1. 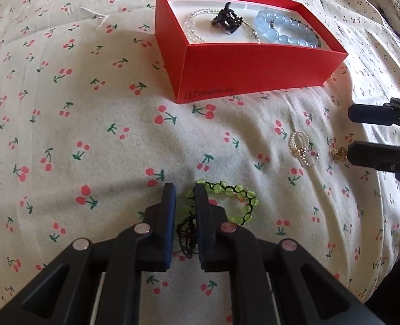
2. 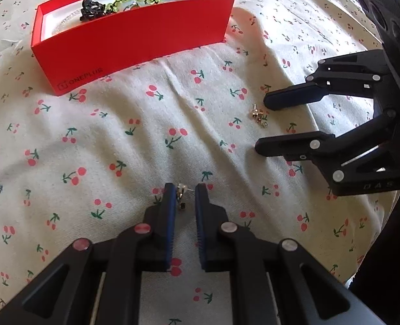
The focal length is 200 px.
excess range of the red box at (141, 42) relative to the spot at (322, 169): 31 millimetres
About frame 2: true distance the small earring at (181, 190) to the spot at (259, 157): 62 millimetres
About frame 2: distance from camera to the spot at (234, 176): 135 millimetres
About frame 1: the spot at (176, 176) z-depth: 125 millimetres
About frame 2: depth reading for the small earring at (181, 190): 125 millimetres
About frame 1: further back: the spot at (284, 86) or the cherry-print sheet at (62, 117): The spot at (284, 86)
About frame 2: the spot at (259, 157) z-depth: 143 millimetres
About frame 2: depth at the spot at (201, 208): 97 millimetres
